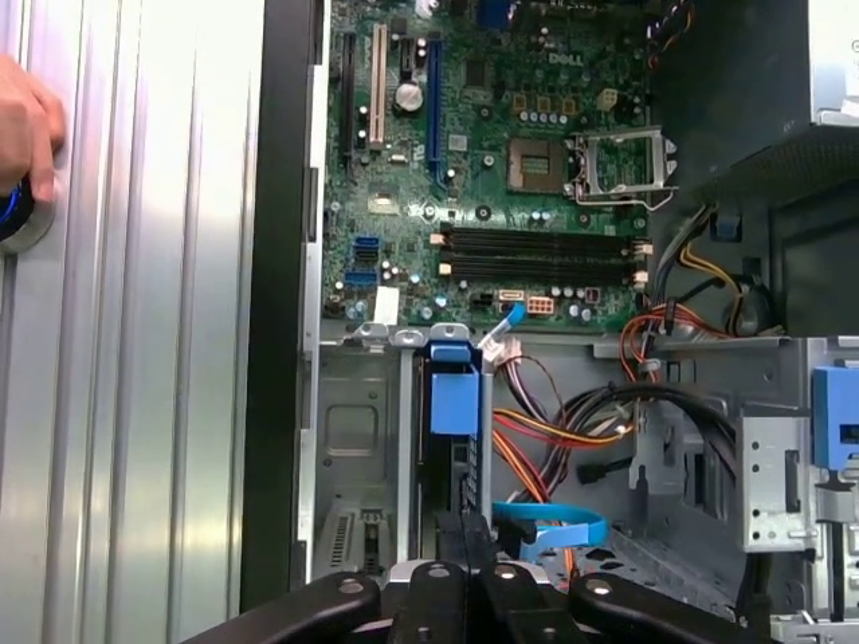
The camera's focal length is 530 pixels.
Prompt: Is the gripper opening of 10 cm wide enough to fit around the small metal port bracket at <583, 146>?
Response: Yep.

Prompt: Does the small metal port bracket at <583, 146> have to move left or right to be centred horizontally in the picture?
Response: Left.

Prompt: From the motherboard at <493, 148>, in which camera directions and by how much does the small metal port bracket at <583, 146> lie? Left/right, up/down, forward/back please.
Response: Right by 6.6 cm, then up by 0.2 cm, then forward by 0.1 cm.

